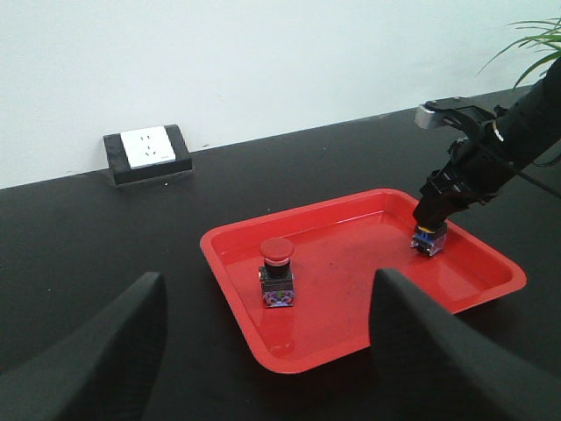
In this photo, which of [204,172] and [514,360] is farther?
[204,172]

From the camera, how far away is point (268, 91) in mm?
965

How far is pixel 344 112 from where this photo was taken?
1079mm

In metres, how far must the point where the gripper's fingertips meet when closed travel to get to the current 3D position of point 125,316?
0.043

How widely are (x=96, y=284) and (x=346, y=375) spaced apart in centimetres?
32.9

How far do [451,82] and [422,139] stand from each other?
339 mm

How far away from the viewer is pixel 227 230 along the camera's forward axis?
59.8cm

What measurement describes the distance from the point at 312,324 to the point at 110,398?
1.366 ft

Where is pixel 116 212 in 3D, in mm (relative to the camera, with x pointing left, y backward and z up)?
(257, -717, -35)

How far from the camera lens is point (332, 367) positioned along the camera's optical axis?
427 mm

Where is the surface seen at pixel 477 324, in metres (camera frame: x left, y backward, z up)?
(-0.224, -0.476, -0.144)

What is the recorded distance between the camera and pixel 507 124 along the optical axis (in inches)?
17.14

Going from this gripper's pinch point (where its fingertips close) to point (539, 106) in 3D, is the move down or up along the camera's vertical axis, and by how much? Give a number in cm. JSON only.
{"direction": "up", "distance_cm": 10.9}

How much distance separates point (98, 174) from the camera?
0.846 m

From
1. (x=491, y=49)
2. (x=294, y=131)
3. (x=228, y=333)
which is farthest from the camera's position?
(x=491, y=49)

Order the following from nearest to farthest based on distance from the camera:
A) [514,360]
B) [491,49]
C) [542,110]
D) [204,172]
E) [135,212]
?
[514,360] → [542,110] → [135,212] → [204,172] → [491,49]

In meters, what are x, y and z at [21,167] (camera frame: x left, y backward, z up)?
(0.464, -0.809, 0.044)

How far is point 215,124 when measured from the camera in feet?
3.089

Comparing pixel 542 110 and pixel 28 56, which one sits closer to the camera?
pixel 542 110

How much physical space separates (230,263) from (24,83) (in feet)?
1.643

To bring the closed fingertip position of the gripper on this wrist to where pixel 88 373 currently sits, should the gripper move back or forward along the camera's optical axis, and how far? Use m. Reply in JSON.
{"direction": "back", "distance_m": 0.050}

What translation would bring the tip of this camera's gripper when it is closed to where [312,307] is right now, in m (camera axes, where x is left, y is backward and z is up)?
(-0.047, -0.377, -0.103)

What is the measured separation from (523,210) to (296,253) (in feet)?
1.231

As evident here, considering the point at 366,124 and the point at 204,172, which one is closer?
the point at 204,172

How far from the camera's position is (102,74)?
0.803 m

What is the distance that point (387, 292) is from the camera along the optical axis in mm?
107

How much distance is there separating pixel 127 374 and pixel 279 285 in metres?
0.404
